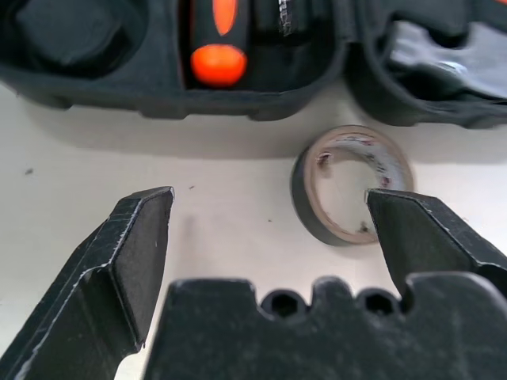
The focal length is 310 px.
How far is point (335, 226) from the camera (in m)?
0.127
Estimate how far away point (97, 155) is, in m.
0.123
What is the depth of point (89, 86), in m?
0.103
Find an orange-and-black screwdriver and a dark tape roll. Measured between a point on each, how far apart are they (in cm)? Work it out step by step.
Orange-and-black screwdriver: pixel (220, 21), depth ≈ 12.1 cm
Dark tape roll: pixel (314, 218), depth ≈ 12.7 cm
Difference across the image ≈ 8.6 cm
Depth difference = 12.7 - 12.1 = 0.6 cm
Straight-line distance = sqrt(difference across the image^2 + depth difference^2) = sqrt(8.6^2 + 0.6^2) = 8.6 cm
